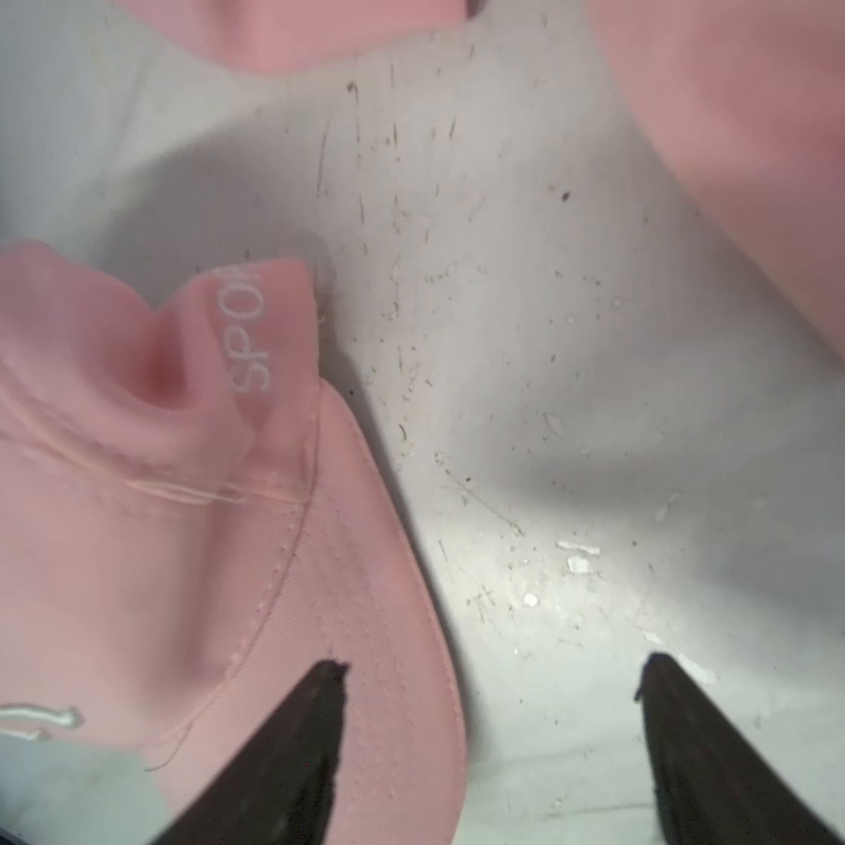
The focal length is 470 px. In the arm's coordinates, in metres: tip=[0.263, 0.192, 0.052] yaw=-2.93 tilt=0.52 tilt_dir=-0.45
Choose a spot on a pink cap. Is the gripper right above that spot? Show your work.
Pink cap: pixel (114, 532)
Spot straight below the gripper: (553, 587)
Error right in the picture: about -0.076 m
Error up in the picture: about 0.026 m
Picture right, in the arm's axes = (cos(yaw), sin(yaw)) = (cos(-2.93), sin(-2.93)) = (-0.978, -0.210)
Picture up, in the arm's axes = (-sin(yaw), cos(yaw)) = (0.210, -0.978)
Move = error right * picture right + error up * picture up = -0.076 * (-0.978, -0.210) + 0.026 * (0.210, -0.978) = (0.080, -0.009) m
Goal = tip + move = (0.263, 0.192) + (0.080, -0.009) = (0.343, 0.183) m
Length of the move = sqrt(0.080^2 + (-0.009)^2) = 0.081 m
Lined up (within 0.02 m)? 0.081 >= 0.02, so no
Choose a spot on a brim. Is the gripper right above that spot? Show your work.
Brim: pixel (353, 611)
Spot straight below the gripper: (553, 587)
Error right in the picture: about -0.060 m
Error up in the picture: about -0.015 m
Picture right, in the arm's axes = (cos(yaw), sin(yaw)) = (cos(-2.93), sin(-2.93)) = (-0.978, -0.210)
Picture up, in the arm's axes = (-sin(yaw), cos(yaw)) = (0.210, -0.978)
Move = error right * picture right + error up * picture up = -0.060 * (-0.978, -0.210) + (-0.015) * (0.210, -0.978) = (0.056, 0.027) m
Goal = tip + move = (0.263, 0.192) + (0.056, 0.027) = (0.319, 0.219) m
Length of the move = sqrt(0.056^2 + 0.027^2) = 0.062 m
Lined up (within 0.02 m)? 0.062 >= 0.02, so no
